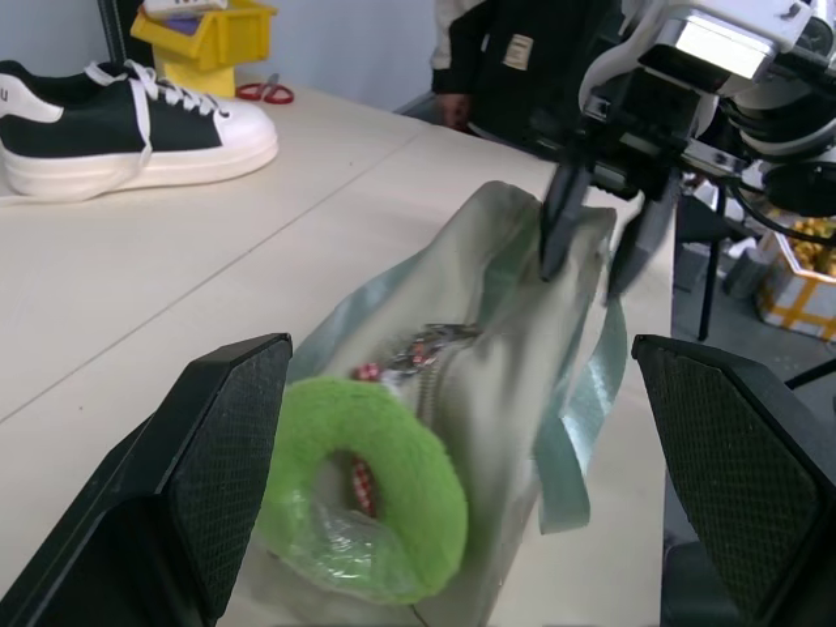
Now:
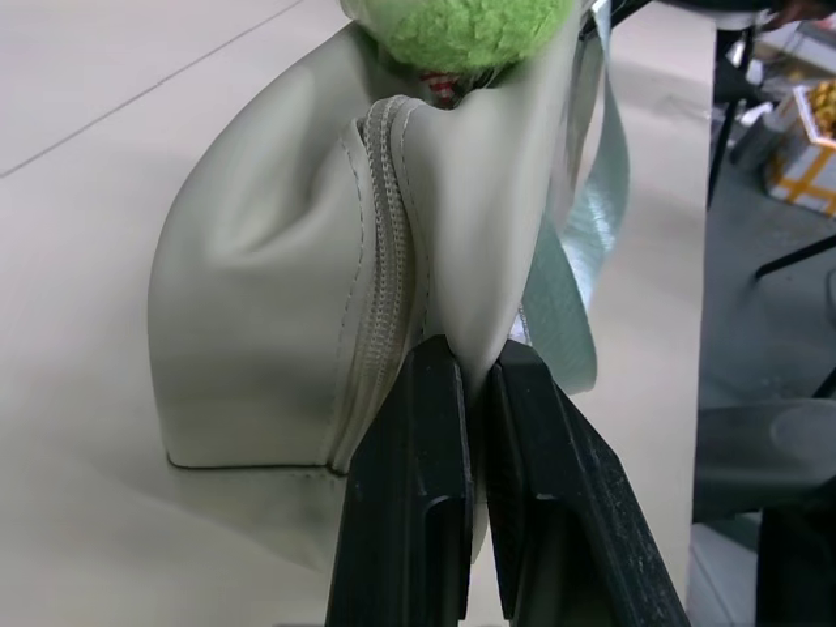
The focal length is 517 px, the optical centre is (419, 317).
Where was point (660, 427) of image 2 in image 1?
[633, 560]
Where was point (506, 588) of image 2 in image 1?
on the gripper
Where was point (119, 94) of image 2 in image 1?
[196, 280]
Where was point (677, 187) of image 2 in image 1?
hidden
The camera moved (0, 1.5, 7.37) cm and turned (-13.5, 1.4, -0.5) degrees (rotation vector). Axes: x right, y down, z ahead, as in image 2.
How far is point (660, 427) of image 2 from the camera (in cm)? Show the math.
Same point in image 1: (633, 560)
Lens distortion: small
Corrected for the turn = (633, 560) rotated by (13.5, -1.4, 0.5) degrees = (601, 424)
Parallax in x = 601 − 660 = -59 px
Pixels from centre = 601 − 419 = 182 px
Depth = (focal length × move right − pixels from centre × move ahead) ÷ parallax = (517 × 0 − 182 × 7.37) ÷ (-59) = (0 − 1341.34) ÷ (-59) = -1341.34 ÷ (-59) = 22.7 cm
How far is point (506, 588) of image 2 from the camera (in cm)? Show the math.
Same point in image 1: it moves with the camera, so can't triangulate
Depth by eye ≈ 7.1 cm
